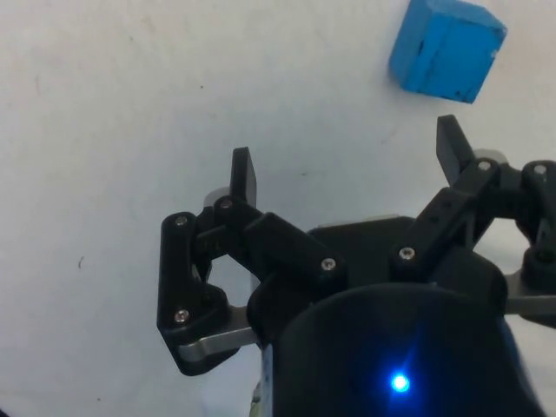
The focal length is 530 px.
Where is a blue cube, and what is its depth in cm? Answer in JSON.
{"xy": [448, 43], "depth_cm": 31.7}
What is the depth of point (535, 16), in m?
0.356
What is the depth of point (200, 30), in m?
0.362
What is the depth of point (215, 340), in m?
0.145
